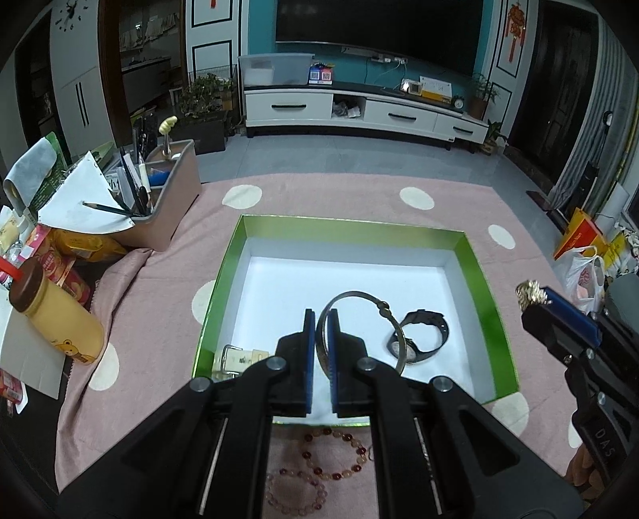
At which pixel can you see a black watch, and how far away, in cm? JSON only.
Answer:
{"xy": [427, 331], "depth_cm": 25.8}

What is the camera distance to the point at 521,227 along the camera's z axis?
1.389ft

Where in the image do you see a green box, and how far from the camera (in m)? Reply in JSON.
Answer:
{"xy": [230, 255], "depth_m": 0.234}

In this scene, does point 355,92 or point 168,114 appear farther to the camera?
point 168,114

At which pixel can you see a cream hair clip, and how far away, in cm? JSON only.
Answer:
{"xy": [236, 357], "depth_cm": 17.2}

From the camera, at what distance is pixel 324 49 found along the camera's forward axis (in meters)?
1.39

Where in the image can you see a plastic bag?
(583, 275)

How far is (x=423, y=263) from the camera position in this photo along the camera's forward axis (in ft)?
1.04

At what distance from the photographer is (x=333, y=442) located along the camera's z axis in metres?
0.18

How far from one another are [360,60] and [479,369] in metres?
2.07

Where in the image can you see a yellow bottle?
(56, 315)

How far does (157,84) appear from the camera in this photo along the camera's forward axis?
215.8 centimetres

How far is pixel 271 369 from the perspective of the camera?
76 millimetres

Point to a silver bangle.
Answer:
(360,295)

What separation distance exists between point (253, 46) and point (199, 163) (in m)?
1.01

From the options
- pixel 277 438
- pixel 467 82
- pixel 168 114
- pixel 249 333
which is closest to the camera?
pixel 277 438

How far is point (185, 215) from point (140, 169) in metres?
0.12

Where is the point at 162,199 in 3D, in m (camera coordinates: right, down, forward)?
(-0.221, -0.076, 0.289)

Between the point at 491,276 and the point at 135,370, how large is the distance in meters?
0.51

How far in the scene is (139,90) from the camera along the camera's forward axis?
6.019ft

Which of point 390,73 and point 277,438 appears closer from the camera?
point 277,438

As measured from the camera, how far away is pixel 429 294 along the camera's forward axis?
0.963 ft

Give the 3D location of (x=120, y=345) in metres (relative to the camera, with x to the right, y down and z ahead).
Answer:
(-0.243, 0.113, 0.208)
